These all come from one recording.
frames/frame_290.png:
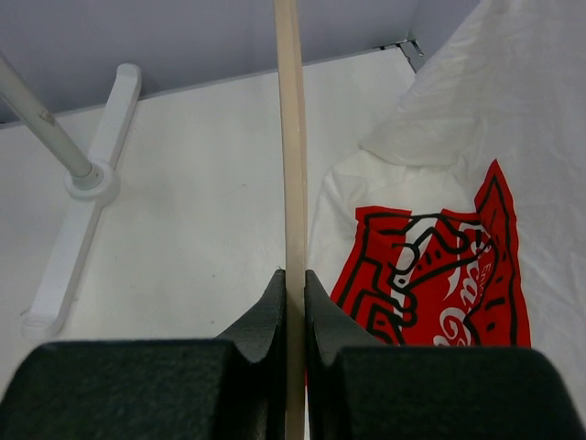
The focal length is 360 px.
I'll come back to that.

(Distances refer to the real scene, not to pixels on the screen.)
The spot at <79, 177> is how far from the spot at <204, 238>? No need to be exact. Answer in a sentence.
I'd say 6 inches.

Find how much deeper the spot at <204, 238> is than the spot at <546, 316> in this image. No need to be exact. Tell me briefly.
7 inches more distance.

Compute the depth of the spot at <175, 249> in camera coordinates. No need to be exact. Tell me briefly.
Roughly 17 inches.

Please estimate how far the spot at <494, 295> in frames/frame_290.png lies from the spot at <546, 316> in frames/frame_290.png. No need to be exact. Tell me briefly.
approx 2 inches

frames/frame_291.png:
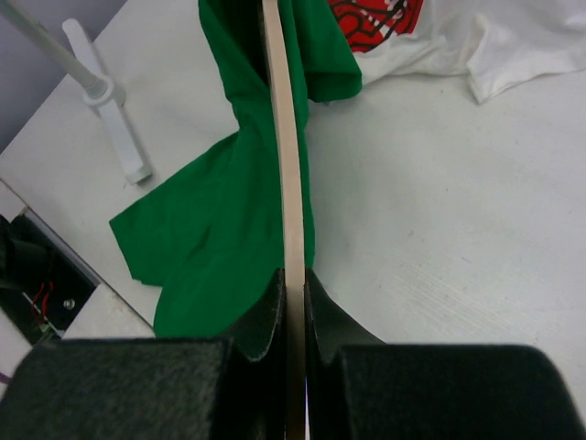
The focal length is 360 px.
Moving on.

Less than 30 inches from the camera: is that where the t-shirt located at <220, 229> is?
yep

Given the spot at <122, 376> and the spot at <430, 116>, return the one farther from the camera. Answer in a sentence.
I'd go with the spot at <430, 116>.

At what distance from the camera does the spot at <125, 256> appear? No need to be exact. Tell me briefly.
Around 19 inches.

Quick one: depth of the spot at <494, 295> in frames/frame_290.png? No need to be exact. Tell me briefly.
About 12 inches from the camera.

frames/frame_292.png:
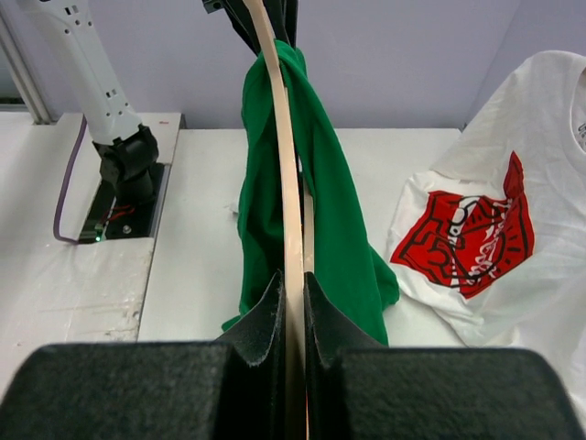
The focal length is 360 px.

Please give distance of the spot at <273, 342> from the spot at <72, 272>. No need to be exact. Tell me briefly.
Just about 23 inches.

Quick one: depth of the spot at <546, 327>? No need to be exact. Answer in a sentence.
It's about 17 inches away.

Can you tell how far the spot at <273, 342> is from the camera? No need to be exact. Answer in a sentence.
It's roughly 3 inches from the lens.

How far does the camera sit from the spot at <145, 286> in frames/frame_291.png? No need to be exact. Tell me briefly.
Maybe 18 inches.

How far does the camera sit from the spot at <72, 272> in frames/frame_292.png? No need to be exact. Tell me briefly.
Around 22 inches.

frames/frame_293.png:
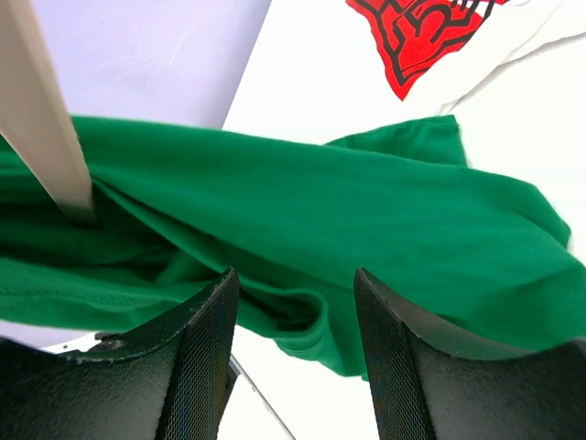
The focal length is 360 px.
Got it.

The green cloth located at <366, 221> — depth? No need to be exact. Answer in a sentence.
The green cloth located at <366, 221> sits about 8 inches away.

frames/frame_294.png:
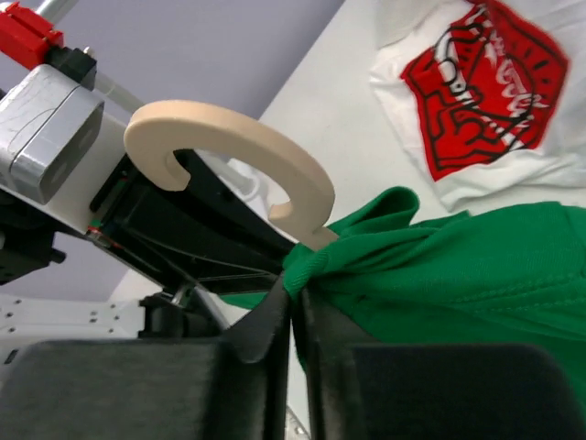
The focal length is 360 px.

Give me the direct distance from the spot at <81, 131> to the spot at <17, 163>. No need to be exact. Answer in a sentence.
My estimate is 1 inch.

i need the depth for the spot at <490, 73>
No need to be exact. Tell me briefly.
Around 20 inches.

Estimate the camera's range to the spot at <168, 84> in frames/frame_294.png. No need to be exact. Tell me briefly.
27 inches or so.

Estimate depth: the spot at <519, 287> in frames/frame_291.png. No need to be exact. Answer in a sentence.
The spot at <519, 287> in frames/frame_291.png sits about 14 inches away.

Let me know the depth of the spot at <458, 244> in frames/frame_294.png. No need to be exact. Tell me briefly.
6 inches from the camera.

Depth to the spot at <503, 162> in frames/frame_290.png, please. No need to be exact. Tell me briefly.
Around 13 inches.

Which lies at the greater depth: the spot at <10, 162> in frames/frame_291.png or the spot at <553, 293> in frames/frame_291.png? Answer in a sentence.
The spot at <10, 162> in frames/frame_291.png is the farther one.

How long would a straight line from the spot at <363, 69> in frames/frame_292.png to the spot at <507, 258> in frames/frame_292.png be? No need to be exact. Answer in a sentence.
It comes to 22 inches.

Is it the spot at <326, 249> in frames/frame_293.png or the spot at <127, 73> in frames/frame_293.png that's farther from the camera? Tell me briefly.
The spot at <127, 73> in frames/frame_293.png.

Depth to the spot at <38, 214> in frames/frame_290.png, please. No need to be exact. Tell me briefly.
Estimated at 17 inches.

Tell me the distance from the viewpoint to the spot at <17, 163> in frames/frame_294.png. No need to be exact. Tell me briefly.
5 inches or so.

